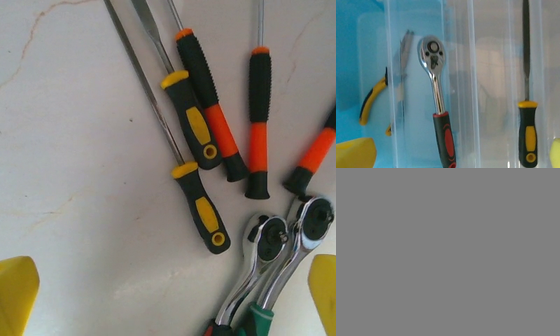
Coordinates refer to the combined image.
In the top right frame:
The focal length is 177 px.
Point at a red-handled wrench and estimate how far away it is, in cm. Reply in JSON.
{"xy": [437, 102], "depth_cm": 19.0}
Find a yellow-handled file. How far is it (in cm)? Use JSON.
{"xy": [527, 129], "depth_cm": 16.0}
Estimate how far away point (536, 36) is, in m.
0.273
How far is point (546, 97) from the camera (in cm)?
27.6
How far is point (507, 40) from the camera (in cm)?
27.4
